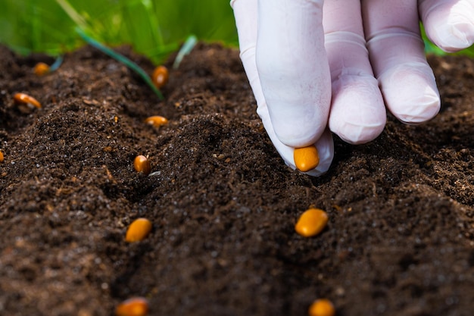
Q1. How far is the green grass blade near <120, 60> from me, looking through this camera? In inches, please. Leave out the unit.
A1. 12.7

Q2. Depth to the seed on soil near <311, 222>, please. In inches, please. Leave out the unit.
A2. 8.7

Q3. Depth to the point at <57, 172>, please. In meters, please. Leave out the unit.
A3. 0.239

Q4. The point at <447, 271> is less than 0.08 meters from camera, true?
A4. nope

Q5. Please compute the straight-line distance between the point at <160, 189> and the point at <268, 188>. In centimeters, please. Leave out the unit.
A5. 3.2

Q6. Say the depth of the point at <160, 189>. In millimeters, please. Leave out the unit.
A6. 239

